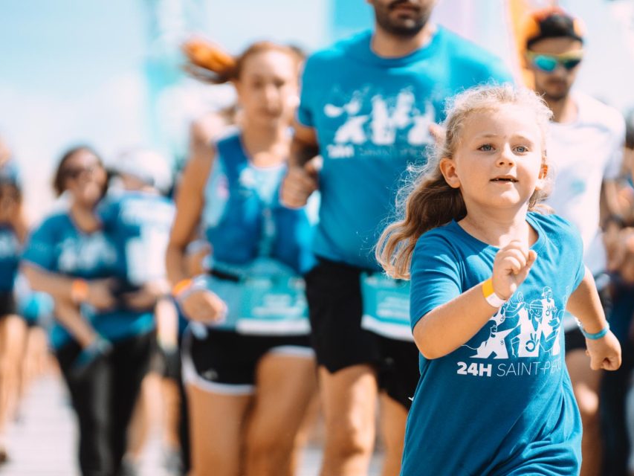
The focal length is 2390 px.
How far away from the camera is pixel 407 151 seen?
852cm

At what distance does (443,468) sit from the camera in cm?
596

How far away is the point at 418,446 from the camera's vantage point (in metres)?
6.04

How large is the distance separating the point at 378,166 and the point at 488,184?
267 centimetres

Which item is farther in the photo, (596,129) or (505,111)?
(596,129)

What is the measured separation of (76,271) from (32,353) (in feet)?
73.8

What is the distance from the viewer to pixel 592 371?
10.6 metres

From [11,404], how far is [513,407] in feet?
69.0

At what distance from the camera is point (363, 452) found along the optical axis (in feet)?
27.6

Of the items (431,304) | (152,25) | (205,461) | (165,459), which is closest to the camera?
(431,304)

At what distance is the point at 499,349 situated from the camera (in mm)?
5932

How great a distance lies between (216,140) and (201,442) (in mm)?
1404

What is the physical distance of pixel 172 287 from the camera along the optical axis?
11254 millimetres

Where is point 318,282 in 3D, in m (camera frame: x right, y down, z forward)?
(0.01, 0.17, 9.01)

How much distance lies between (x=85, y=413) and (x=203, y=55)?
10.5 ft

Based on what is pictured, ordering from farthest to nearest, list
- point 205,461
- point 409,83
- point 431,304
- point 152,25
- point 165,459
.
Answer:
point 152,25 > point 165,459 > point 205,461 > point 409,83 > point 431,304

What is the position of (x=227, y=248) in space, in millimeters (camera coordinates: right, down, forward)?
(-392, 47, 10523)

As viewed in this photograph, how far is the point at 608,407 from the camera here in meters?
15.4

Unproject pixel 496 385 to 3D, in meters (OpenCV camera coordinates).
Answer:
(0.45, 0.37, 5.96)

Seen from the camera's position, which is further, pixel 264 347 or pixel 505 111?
pixel 264 347

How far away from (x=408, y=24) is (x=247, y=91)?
242cm

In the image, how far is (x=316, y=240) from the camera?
9.14m

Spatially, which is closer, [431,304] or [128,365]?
[431,304]
